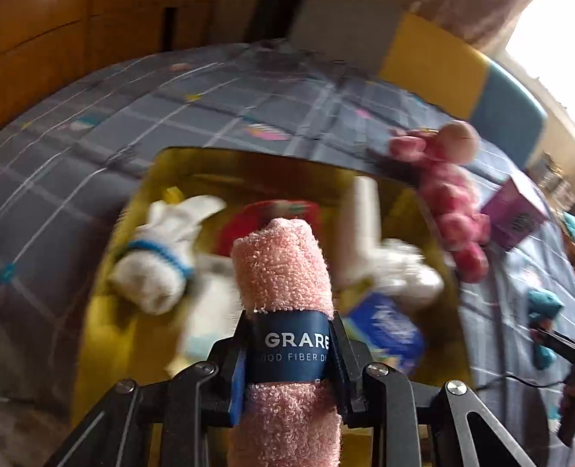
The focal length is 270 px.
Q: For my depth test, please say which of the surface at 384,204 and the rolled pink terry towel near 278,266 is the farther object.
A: surface at 384,204
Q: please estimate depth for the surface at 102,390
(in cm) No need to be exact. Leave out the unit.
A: 12
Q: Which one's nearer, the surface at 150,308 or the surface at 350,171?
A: surface at 150,308
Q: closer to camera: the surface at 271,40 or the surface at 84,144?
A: surface at 84,144
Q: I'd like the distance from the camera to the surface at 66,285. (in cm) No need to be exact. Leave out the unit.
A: 17
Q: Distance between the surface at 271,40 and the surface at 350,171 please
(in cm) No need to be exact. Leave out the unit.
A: 87
